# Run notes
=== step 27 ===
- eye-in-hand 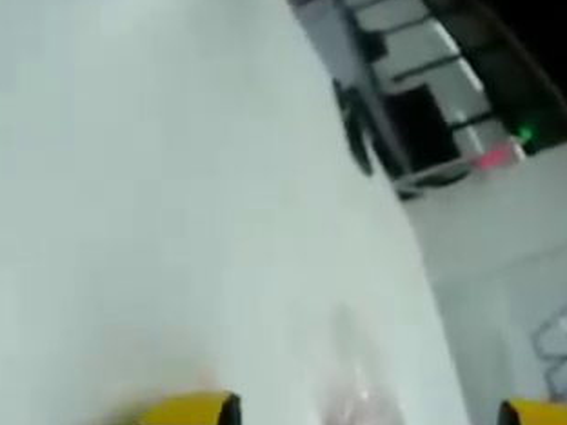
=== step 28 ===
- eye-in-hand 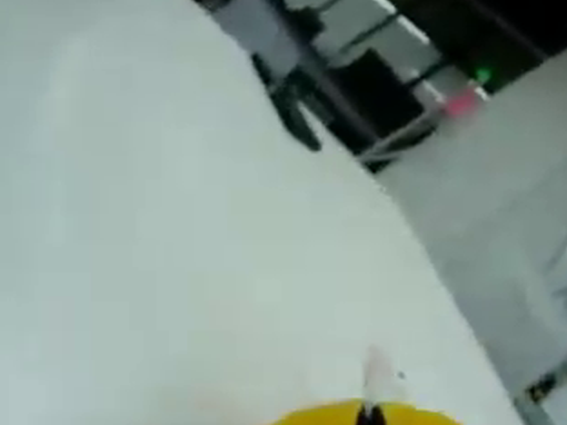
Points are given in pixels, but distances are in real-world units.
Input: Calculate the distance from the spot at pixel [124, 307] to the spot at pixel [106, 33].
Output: 19 centimetres.
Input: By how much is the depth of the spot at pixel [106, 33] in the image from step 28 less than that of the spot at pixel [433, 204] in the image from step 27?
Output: 244 centimetres.
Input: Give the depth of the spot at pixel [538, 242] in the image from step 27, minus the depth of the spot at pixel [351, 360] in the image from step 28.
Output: 195 centimetres.
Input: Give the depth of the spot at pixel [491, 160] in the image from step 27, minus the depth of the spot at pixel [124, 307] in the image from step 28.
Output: 234 centimetres.
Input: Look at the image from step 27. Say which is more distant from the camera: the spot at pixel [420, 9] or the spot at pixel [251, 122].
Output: The spot at pixel [420, 9].
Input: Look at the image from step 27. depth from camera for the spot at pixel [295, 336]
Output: 20 centimetres.
